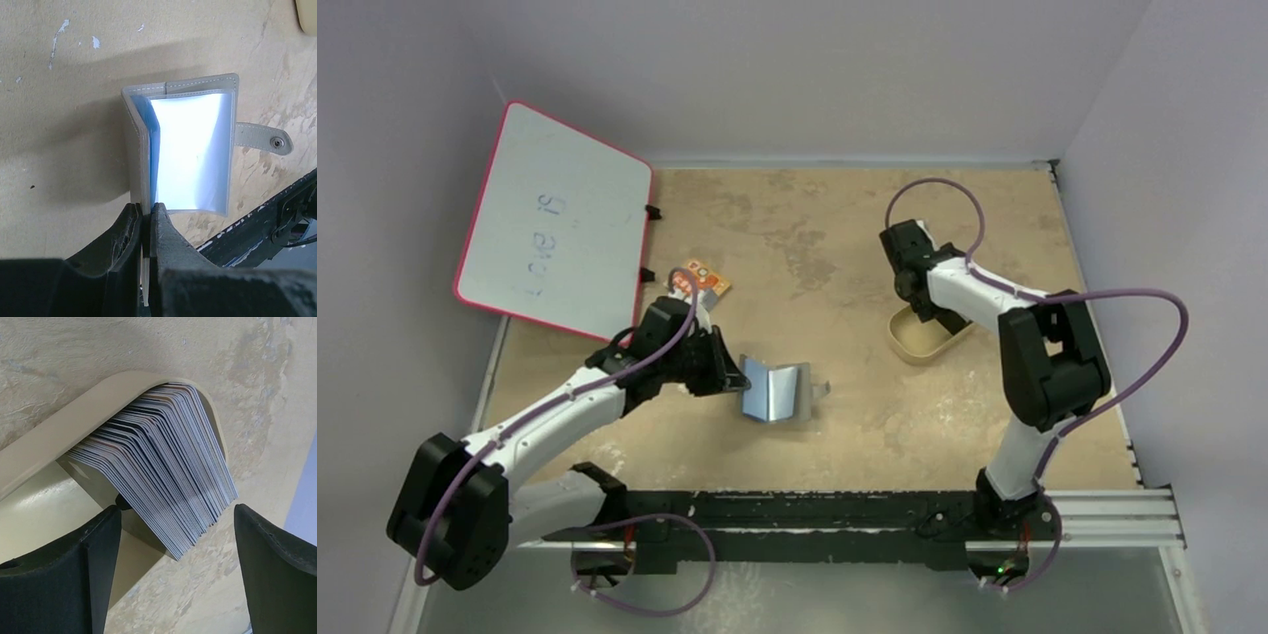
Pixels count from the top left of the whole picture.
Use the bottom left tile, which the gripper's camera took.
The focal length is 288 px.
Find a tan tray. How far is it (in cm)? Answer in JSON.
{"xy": [21, 458], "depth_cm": 11.8}
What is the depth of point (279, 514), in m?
0.38
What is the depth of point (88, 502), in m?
0.18
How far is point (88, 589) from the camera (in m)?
0.09
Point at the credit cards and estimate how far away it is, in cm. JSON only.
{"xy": [166, 463], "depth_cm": 13.1}
